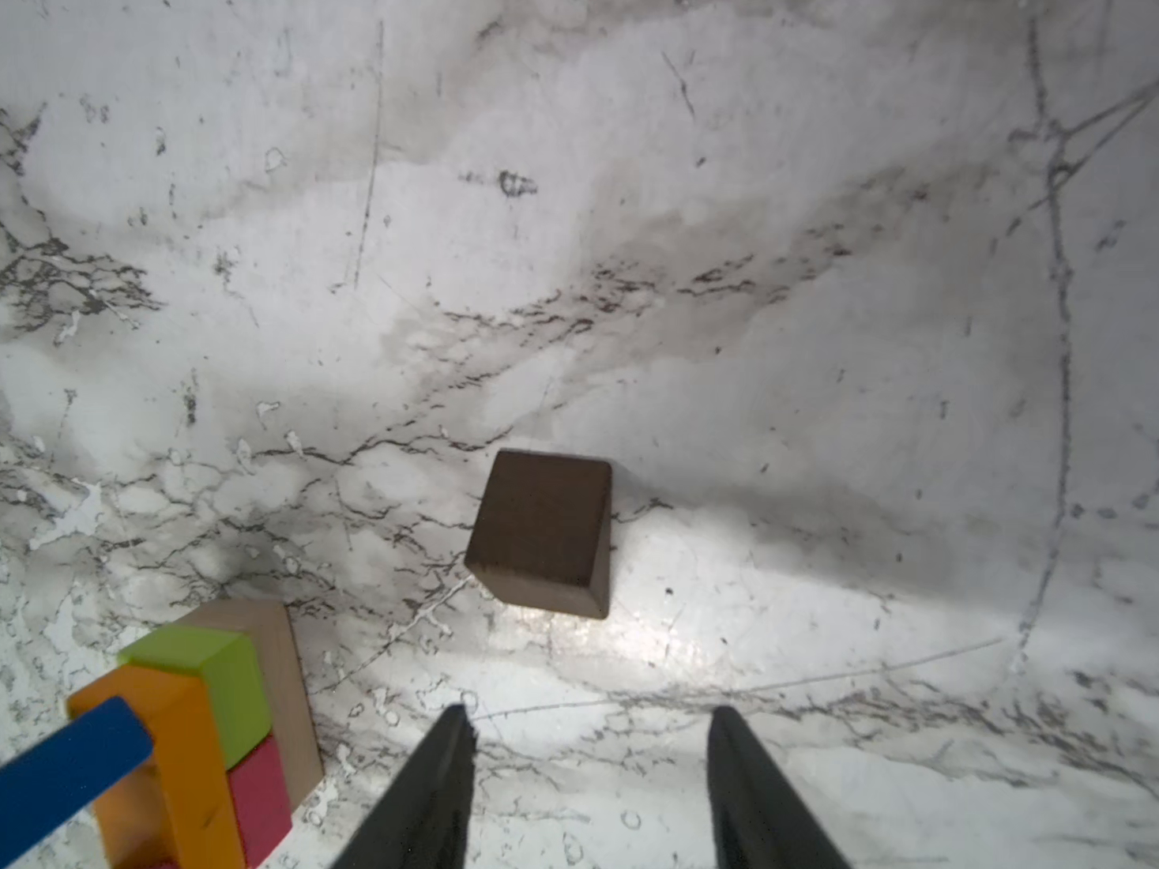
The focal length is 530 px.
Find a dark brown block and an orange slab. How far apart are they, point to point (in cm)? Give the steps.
Dark brown block: at (537, 551), depth ~ 11.7 cm
Orange slab: at (163, 814), depth ~ 12.4 cm
Offset in the image plane ~ 10.6 cm
Depth offset = 12.4 - 11.7 = 0.7 cm
Distance = sqrt(offset in the image plane**2 + depth offset**2) = sqrt(10.6**2 + 0.7**2) = 10.6 cm
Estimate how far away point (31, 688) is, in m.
0.21
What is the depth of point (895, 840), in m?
0.12
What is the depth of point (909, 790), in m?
0.12
